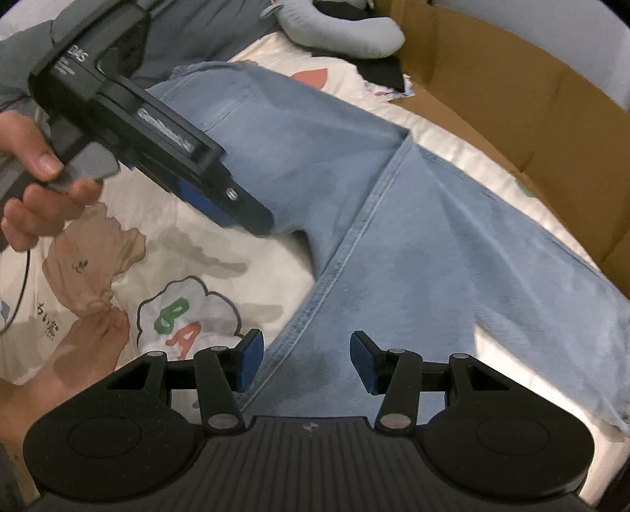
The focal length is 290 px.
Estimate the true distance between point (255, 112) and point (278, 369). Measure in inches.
Best guess: 15.0 inches.
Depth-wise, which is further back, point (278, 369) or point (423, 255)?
point (423, 255)
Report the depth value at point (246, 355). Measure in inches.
Point (246, 355) sits about 3.9 inches away.
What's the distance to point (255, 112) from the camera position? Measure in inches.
About 16.1 inches from the camera.
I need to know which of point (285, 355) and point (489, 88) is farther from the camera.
Point (489, 88) is the farther one.
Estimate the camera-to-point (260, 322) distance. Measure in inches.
Roughly 9.8 inches.
